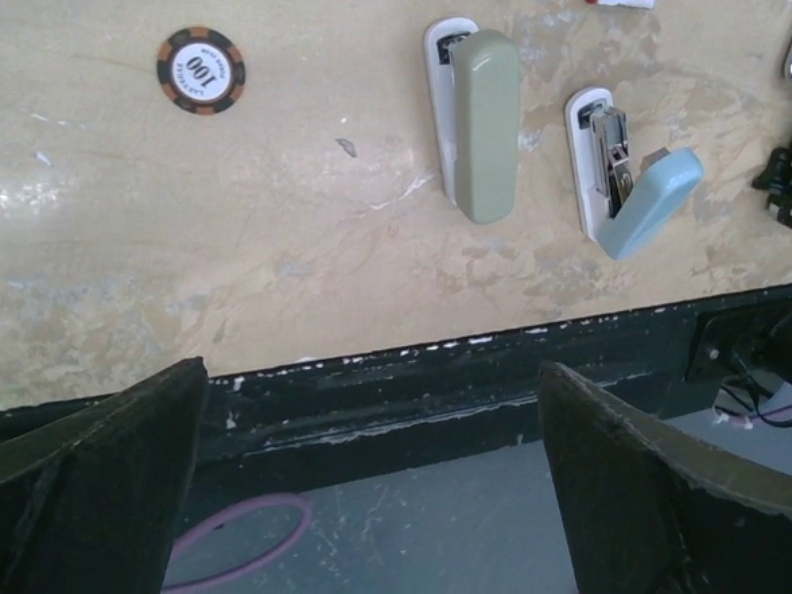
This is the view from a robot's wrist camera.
The sideways correction needed to align the end effector with the poker chip located at (202,74) is 87 mm to the left.
The gripper's remaining advance to be level with the poker chip located at (202,74) is 172 mm.
